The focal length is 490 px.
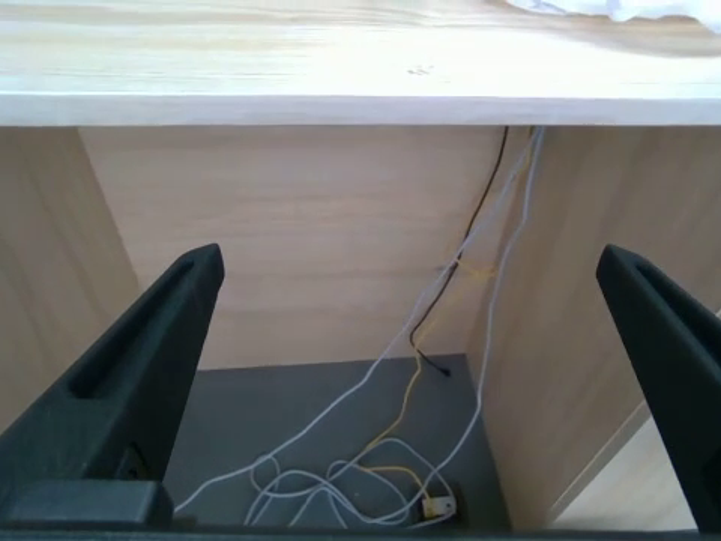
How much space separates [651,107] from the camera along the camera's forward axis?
29.1 cm

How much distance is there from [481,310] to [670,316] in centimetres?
105.1

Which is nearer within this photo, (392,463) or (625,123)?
(625,123)

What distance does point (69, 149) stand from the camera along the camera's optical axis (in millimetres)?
759

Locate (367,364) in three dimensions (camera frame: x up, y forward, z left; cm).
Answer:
(-23.9, 123.5, -1.7)

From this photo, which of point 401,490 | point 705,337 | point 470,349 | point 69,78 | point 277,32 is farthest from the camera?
point 470,349

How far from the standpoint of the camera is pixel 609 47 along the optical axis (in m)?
0.323

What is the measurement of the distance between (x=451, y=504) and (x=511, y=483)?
0.134 meters

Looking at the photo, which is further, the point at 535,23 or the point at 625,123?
the point at 535,23

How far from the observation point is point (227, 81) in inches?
11.00

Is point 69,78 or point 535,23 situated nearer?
point 69,78

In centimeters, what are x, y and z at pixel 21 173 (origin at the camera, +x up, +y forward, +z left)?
(12.4, 64.5, 43.3)

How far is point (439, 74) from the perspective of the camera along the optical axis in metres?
0.290

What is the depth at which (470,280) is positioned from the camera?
107.7 centimetres

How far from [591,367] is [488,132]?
413 millimetres

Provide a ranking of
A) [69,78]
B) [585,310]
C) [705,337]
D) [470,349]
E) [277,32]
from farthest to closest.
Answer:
[470,349] > [585,310] > [277,32] > [69,78] > [705,337]

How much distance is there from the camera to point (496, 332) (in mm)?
1040

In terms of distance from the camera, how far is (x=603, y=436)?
0.678 m

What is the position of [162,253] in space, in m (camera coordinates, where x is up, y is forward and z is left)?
(0.031, 0.964, 0.381)

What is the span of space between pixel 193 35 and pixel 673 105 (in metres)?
0.300

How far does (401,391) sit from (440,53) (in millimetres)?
985

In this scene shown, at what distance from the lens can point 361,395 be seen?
1.181 meters

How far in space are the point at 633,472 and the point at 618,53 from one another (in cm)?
63.1
